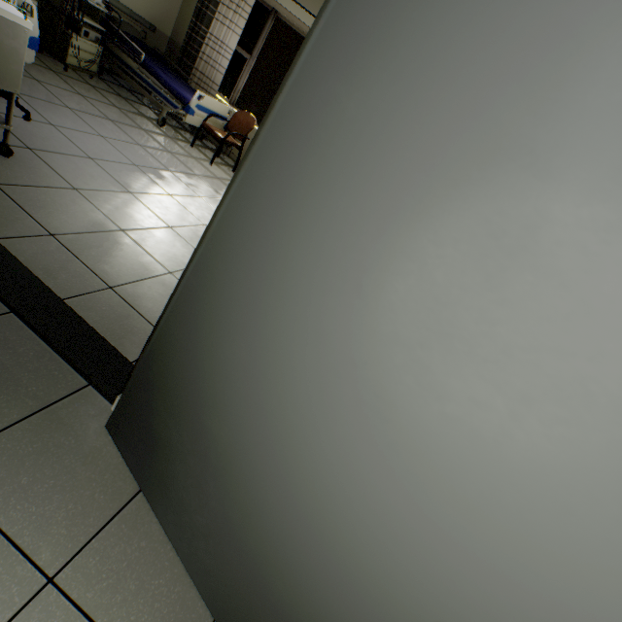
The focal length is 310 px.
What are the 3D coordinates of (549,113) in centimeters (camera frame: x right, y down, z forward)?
(36, -30, 47)

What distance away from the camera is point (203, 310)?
2.97 feet

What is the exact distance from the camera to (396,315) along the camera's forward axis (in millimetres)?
624

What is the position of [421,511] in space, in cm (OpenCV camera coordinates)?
(23, 41, 64)

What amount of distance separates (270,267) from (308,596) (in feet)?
2.86

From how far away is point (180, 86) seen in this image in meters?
4.75

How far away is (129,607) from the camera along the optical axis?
3.21ft

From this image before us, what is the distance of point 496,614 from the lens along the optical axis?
1.94ft

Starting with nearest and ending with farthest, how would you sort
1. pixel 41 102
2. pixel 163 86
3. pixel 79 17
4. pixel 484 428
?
1. pixel 484 428
2. pixel 41 102
3. pixel 79 17
4. pixel 163 86

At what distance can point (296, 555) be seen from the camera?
83 cm

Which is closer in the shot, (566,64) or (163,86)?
(566,64)

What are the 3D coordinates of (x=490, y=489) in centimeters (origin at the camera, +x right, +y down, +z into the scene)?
(33, 33, 57)

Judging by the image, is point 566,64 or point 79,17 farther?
point 79,17

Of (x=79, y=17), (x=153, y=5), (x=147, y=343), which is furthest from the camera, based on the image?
(x=153, y=5)

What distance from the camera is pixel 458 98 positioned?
0.53m

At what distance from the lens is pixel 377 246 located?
2.06ft

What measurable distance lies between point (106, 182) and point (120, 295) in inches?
58.5

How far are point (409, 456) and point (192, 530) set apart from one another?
0.86m

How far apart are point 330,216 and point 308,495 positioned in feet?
2.24

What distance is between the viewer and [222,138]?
4.75 meters

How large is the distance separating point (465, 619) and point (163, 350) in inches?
39.9

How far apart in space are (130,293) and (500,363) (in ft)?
6.66

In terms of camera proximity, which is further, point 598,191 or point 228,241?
point 228,241
